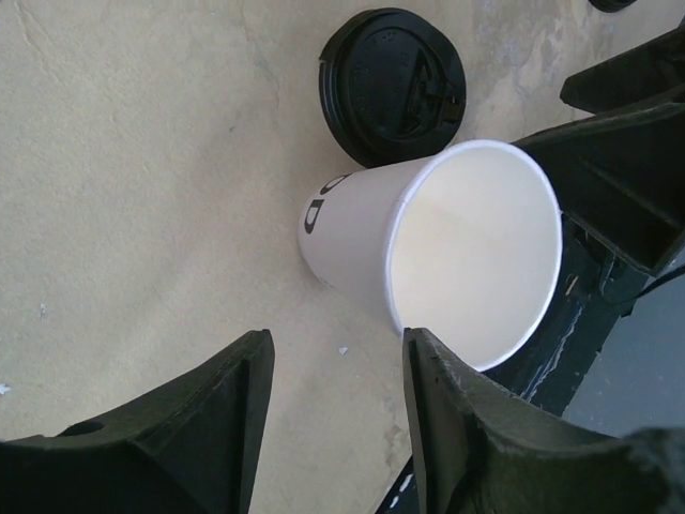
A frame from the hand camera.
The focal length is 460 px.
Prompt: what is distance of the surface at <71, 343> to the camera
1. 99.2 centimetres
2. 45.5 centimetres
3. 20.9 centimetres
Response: 3. 20.9 centimetres

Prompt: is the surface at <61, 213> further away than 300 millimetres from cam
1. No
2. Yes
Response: 1. No

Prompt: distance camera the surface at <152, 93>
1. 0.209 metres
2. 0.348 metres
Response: 1. 0.209 metres

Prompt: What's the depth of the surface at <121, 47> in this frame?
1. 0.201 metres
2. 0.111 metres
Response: 1. 0.201 metres

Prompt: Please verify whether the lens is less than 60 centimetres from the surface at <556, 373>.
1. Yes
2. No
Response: 1. Yes

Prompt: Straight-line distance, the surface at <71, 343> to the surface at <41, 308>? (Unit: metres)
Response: 0.020 metres

